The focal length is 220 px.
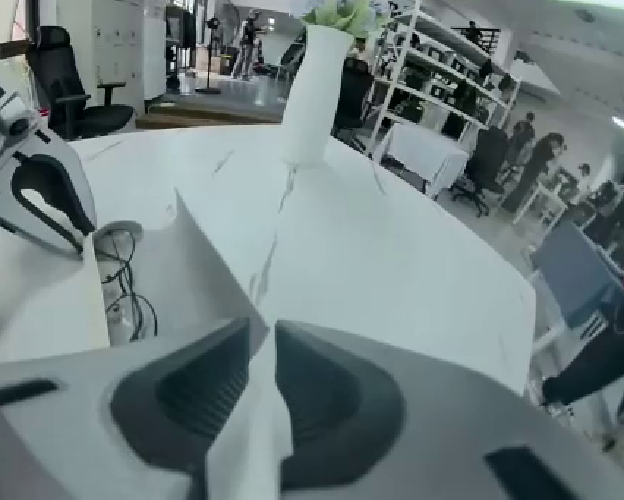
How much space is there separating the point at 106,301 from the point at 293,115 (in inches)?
14.27

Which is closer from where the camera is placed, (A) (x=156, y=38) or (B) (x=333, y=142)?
(B) (x=333, y=142)

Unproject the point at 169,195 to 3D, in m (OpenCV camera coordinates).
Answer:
(-0.181, -0.066, 0.236)

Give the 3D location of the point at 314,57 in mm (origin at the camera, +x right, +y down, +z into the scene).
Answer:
(16, -286, 260)

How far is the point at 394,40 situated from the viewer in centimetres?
190.0

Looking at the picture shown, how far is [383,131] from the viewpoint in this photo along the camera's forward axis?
2.88 meters

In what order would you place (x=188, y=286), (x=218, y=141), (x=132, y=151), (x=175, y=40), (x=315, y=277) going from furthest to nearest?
(x=175, y=40)
(x=218, y=141)
(x=132, y=151)
(x=315, y=277)
(x=188, y=286)

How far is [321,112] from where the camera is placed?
0.32 metres

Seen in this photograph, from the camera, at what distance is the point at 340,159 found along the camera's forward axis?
1.556ft

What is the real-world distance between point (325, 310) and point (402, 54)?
2.79 metres

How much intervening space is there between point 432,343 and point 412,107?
3.04 m

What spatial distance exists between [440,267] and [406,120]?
283.4 centimetres

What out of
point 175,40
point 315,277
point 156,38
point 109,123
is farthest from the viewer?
point 175,40

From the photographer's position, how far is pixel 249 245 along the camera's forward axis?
229mm

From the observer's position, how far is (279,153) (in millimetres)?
383

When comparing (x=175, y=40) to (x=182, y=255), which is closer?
(x=182, y=255)

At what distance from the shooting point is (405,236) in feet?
1.08

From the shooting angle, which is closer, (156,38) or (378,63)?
(156,38)

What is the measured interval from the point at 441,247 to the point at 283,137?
0.32m

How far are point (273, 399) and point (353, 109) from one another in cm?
287.9

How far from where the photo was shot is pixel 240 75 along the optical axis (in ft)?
13.44

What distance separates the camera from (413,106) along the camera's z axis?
7.795 feet

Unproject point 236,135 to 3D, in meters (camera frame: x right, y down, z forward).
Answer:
(-0.160, -0.249, 0.417)
